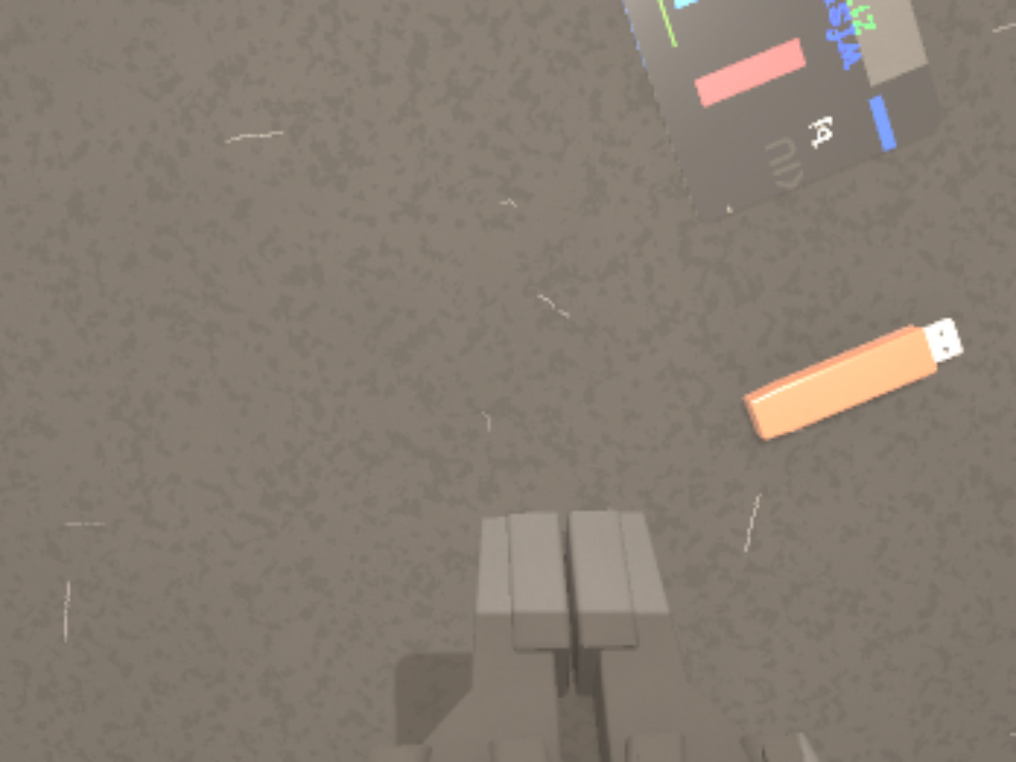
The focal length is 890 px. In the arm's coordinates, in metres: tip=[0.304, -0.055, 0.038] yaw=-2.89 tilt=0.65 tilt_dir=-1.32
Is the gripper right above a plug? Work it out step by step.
Plug: at (851, 378)
Going straight down, the gripper lands at: (537, 447)
Gap right in the picture ≈ 0.068 m
Gap up in the picture ≈ 0.015 m
Picture right, in the arm's axes = (cos(yaw), sin(yaw)) = (cos(-2.89), sin(-2.89)) = (-0.969, -0.249)
Picture up, in the arm's axes = (-sin(yaw), cos(yaw)) = (0.249, -0.969)
Move = gap right * picture right + gap up * picture up = 0.068 * (-0.969, -0.249) + 0.015 * (0.249, -0.969) = (-0.062, -0.031) m
New position = tip + move = (0.304, -0.055) + (-0.062, -0.031) = (0.242, -0.086) m
Length of the move = sqrt((-0.062)^2 + (-0.031)^2) = 0.069 m
Lined up (within 0.02 m)? 0.069 >= 0.02, so no
